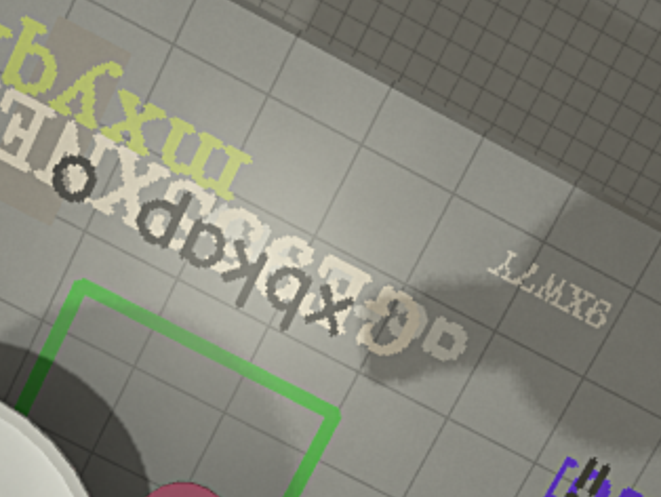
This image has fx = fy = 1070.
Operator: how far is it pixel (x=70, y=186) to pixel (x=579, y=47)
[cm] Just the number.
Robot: 97.9
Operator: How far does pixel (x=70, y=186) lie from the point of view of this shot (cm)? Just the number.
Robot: 26.8
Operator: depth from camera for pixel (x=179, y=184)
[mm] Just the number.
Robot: 266
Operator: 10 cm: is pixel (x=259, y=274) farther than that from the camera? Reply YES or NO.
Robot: YES
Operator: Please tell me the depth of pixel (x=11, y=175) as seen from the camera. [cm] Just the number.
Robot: 26.9
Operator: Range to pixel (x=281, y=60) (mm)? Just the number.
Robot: 260
